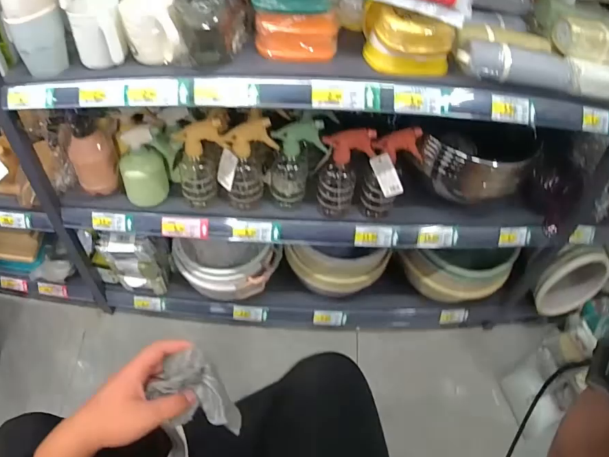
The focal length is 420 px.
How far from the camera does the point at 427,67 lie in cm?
60.8

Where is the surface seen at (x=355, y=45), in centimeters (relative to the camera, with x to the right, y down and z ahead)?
(9.6, -28.7, 63.9)

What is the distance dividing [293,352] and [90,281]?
1.971ft

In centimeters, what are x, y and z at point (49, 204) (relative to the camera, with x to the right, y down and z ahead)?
(-53.9, -4.3, 77.8)

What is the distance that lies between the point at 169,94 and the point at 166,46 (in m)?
0.07

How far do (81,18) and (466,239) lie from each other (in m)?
0.88

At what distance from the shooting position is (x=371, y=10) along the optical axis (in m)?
0.60

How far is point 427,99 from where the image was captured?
0.61 m

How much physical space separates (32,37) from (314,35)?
43.7 centimetres

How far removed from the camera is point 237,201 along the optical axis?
0.83 m

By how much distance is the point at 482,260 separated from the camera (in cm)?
104.5

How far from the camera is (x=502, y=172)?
82.2cm

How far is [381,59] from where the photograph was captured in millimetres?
594

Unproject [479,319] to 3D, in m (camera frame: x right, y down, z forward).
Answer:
(0.569, 0.290, 1.238)

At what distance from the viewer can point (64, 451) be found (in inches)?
13.17

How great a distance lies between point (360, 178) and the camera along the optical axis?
0.82 metres
